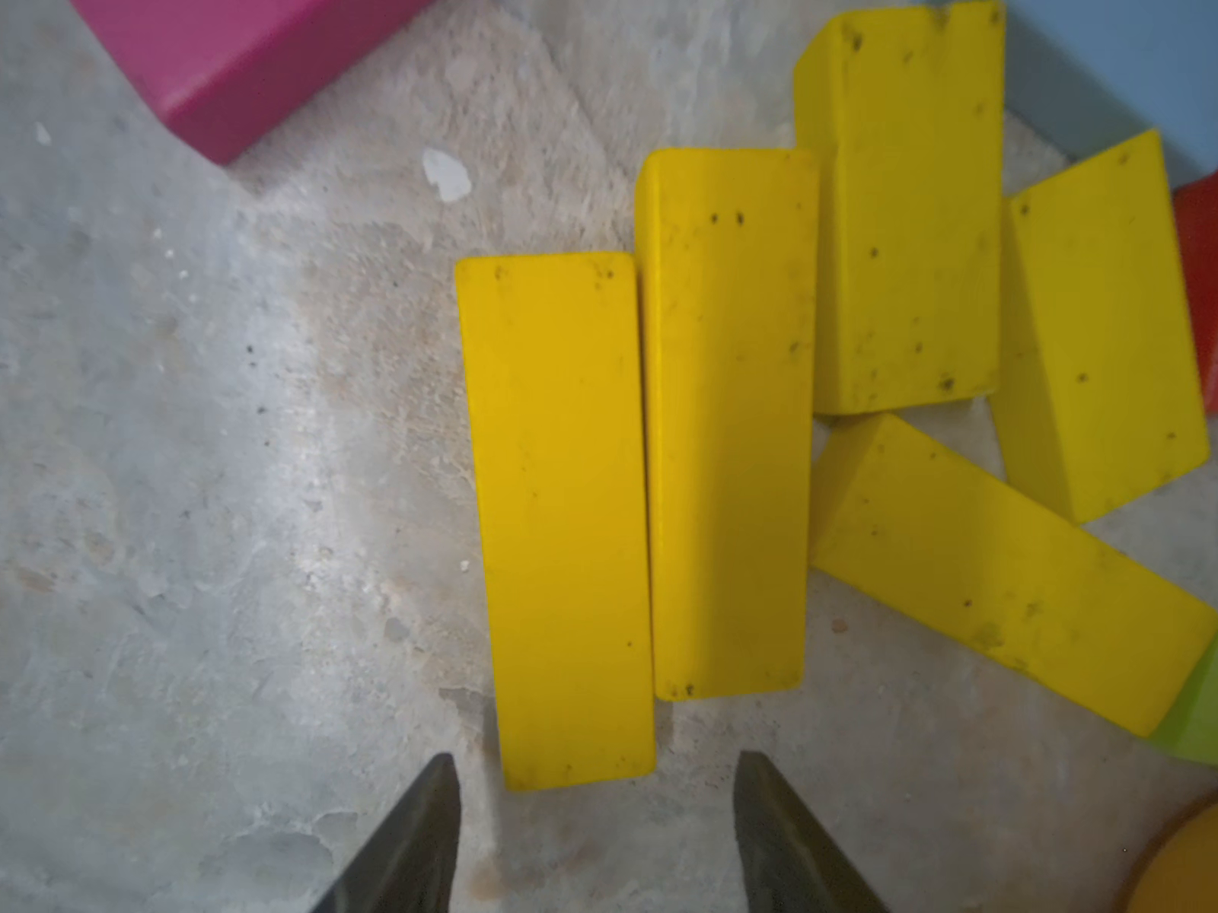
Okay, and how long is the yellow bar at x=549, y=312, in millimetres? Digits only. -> 89
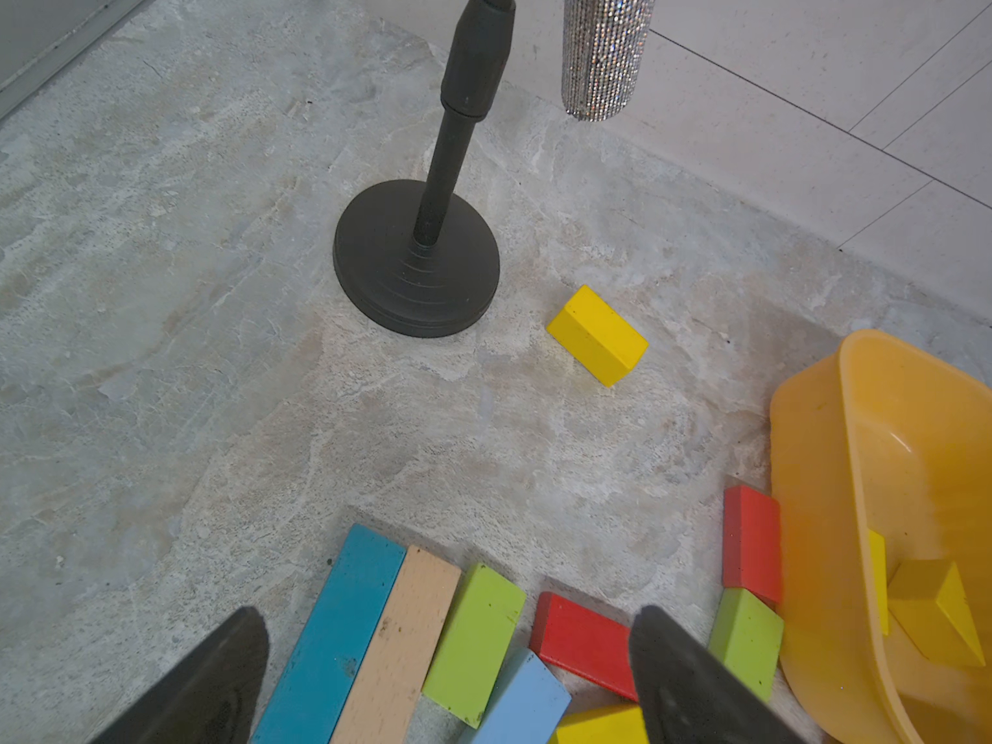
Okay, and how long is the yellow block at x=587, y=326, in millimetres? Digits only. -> 55
